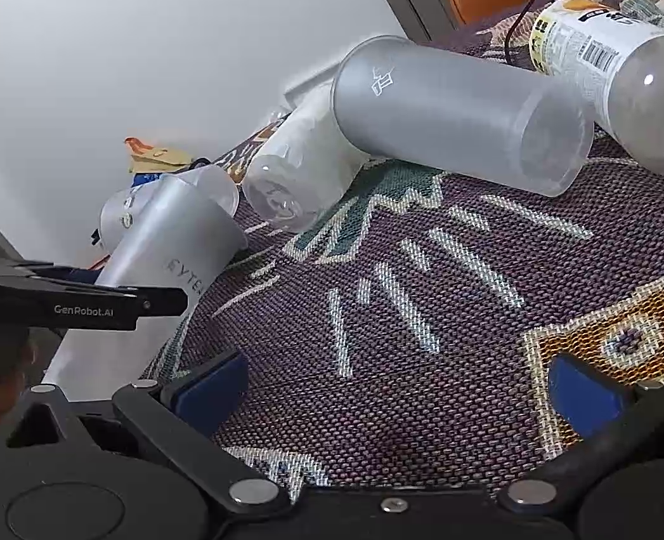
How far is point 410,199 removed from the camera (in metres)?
0.275

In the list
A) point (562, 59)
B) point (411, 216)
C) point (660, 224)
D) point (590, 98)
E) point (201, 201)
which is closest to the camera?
point (660, 224)

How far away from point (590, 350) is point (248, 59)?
1.837m

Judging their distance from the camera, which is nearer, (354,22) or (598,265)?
(598,265)

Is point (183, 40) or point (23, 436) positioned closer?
point (23, 436)

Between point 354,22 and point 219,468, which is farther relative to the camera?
point 354,22

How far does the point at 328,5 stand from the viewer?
1547 millimetres

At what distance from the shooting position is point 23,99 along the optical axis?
6.085 feet

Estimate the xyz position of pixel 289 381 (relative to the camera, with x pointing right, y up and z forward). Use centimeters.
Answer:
(-2.1, -5.4, 22.7)

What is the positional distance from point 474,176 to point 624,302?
11.5 cm

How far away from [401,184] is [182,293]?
15.5 centimetres

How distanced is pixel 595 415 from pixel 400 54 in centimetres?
22.7

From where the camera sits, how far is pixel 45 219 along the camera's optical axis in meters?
2.300

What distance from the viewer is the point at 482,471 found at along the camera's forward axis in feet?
0.452

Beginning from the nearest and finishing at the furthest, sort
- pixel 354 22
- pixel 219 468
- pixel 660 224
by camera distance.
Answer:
pixel 219 468 < pixel 660 224 < pixel 354 22

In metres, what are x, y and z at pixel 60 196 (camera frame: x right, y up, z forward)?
(-1.456, 0.364, 2.201)

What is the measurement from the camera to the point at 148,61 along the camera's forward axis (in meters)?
1.738

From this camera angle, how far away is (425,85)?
0.229m

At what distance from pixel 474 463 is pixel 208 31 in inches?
74.14

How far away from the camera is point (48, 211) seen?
2.270 metres

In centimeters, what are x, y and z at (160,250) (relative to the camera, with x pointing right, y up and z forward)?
(-11.6, 1.2, 30.5)

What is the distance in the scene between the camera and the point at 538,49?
23.2 centimetres

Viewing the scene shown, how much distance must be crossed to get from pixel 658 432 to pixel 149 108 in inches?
83.95
